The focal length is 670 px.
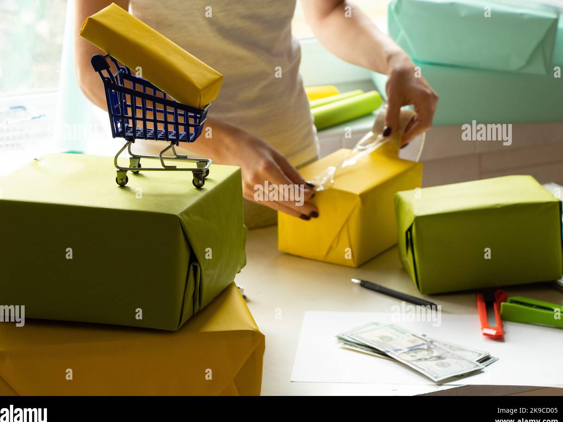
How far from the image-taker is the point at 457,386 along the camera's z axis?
2.75 ft

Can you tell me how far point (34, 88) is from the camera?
2.17 meters

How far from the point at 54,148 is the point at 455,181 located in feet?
4.71

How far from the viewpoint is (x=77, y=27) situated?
1013 millimetres

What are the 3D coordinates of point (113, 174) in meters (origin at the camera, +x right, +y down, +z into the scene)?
(-0.22, -0.05, 0.87)

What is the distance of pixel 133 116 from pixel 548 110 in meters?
1.92

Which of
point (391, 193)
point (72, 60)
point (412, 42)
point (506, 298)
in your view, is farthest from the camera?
point (412, 42)

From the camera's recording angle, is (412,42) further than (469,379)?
Yes

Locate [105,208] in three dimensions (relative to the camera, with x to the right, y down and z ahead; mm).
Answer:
(-198, -2, 745)

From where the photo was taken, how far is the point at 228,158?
1159 mm

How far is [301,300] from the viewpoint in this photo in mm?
1097

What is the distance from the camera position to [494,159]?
8.09 feet

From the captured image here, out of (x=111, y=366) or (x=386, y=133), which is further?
(x=386, y=133)

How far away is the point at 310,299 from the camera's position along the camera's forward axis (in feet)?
3.61

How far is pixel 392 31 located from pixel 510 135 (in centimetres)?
55

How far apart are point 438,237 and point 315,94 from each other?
132 centimetres

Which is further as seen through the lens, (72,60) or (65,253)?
(72,60)

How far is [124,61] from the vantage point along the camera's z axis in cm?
73

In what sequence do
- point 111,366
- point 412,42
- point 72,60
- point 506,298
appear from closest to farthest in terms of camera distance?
point 111,366
point 506,298
point 72,60
point 412,42

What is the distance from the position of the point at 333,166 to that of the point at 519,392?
1.97ft

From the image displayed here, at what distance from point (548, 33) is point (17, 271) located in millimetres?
1900

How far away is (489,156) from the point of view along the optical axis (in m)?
2.46

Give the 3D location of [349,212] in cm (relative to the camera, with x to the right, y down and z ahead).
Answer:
(12, 0, 120)
